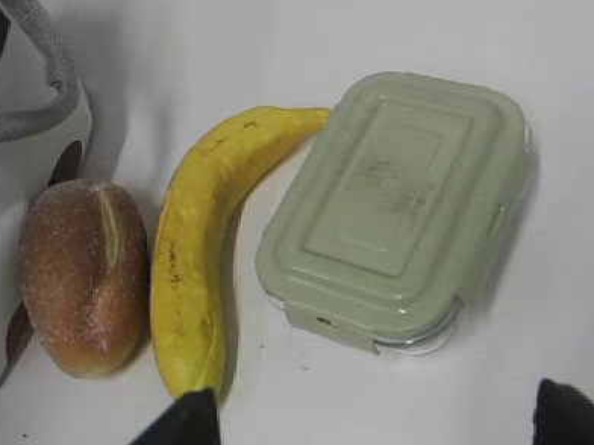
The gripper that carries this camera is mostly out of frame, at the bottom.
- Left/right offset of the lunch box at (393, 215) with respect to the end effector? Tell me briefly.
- About 1.3 centimetres to the right.
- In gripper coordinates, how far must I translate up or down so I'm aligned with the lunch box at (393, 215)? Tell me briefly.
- It's 4.0 centimetres down in the gripper's frame.
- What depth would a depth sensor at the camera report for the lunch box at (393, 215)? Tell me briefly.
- About 34.5 centimetres from the camera.
